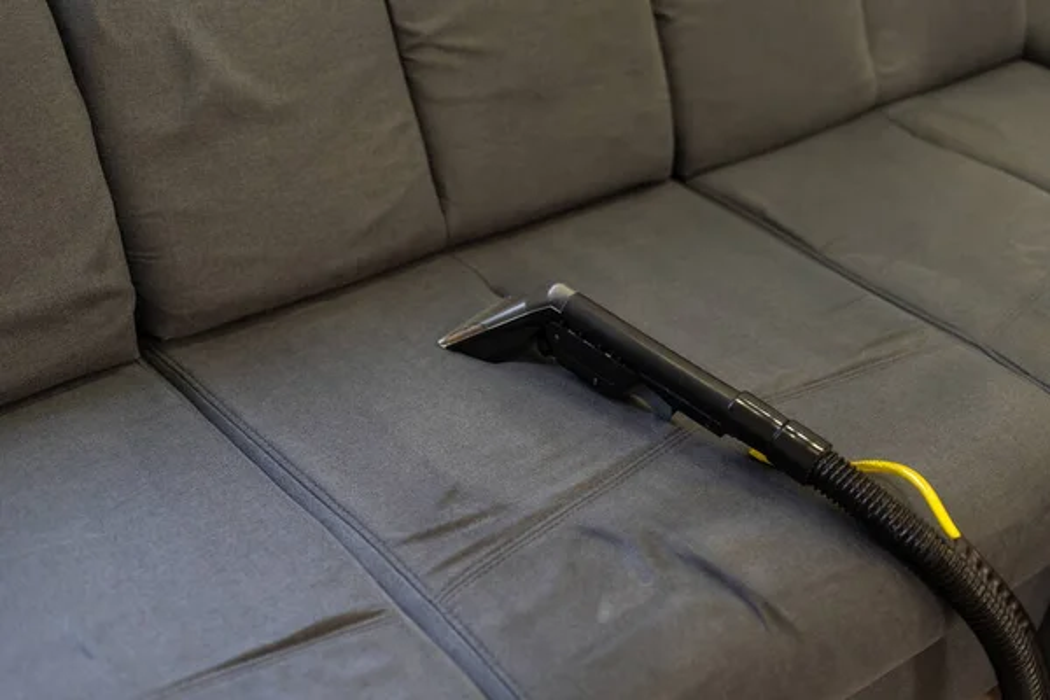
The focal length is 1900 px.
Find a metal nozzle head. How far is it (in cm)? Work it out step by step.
Position in the image: (508, 326)
Endpoints: (447, 349), (574, 293)
Size in pixels = sqrt((574 - 447)**2 + (349 - 293)**2) = 139 px
Actual size ~ 10.5 cm
Depth = focal length * actual size / size in pixels = 1900 * 10.5 / 139 = 143.5 cm
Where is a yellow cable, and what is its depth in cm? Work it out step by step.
Position in the image: (905, 476)
Endpoints: (749, 450), (961, 532)
Size in pixels = sqrt((961 - 749)**2 + (532 - 450)**2) = 227 px
Actual size ~ 15.7 cm
Depth = focal length * actual size / size in pixels = 1900 * 15.7 / 227 = 131.4 cm
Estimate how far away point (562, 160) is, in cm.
159.7
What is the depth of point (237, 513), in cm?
127.5
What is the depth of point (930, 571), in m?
1.281
